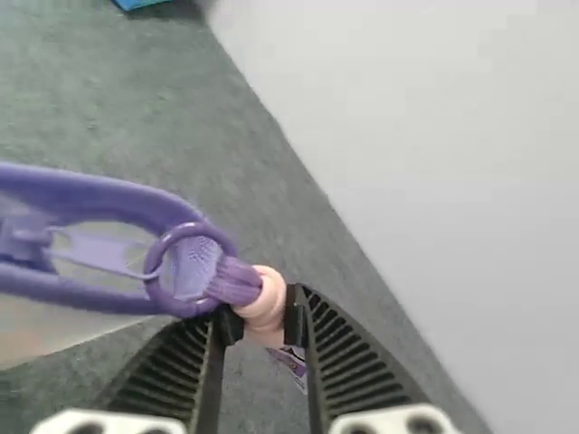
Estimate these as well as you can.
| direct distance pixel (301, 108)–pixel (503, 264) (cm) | 26.5 |
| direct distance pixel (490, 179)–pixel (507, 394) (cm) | 23.9 |
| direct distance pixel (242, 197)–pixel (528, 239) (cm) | 27.1 |
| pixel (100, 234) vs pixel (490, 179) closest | pixel (100, 234) |
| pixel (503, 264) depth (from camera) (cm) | 39.1 |
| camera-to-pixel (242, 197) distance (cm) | 41.1 |
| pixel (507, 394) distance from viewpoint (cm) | 43.7 |
